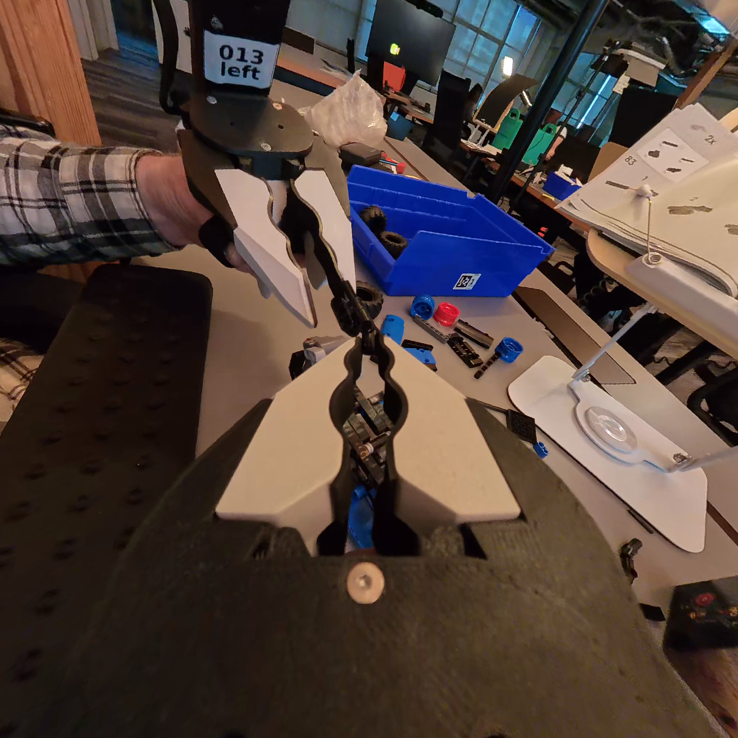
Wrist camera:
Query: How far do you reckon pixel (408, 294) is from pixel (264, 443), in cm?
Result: Best guess: 41.1 centimetres.
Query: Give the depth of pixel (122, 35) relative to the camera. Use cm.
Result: I'd say 409.0 centimetres.
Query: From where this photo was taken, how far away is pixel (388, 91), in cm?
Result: That's 414.8 centimetres.
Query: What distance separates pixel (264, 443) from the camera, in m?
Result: About 0.079 metres from the camera.
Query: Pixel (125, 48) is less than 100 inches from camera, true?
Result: Nope
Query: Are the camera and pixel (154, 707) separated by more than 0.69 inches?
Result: Yep
